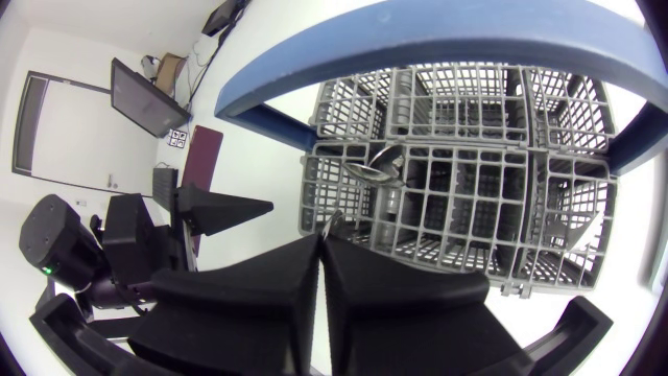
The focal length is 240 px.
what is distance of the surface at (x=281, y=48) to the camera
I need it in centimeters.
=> About 6 cm.
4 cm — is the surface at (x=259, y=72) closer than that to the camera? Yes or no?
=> No.
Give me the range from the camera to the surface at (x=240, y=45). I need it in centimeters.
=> About 60 cm.
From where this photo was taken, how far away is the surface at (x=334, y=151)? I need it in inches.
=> About 7 in.
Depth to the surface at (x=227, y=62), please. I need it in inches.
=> About 25 in.
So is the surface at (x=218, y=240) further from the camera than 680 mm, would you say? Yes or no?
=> No.
